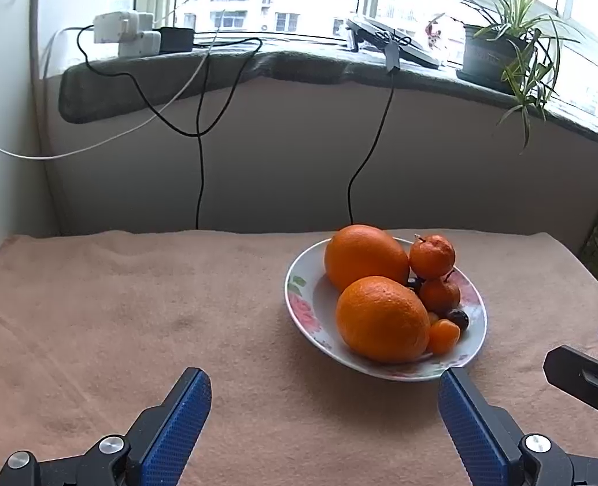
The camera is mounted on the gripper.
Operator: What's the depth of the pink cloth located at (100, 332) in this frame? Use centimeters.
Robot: Roughly 27 centimeters from the viewpoint.
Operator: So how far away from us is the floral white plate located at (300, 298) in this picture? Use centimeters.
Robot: 29 centimeters.
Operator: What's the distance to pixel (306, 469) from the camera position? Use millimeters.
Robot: Somewhere near 189 millimeters.
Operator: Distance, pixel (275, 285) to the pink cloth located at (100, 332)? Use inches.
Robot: approx 7 inches
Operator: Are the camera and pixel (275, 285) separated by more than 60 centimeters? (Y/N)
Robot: N
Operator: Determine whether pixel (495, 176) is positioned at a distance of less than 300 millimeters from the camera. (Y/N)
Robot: N
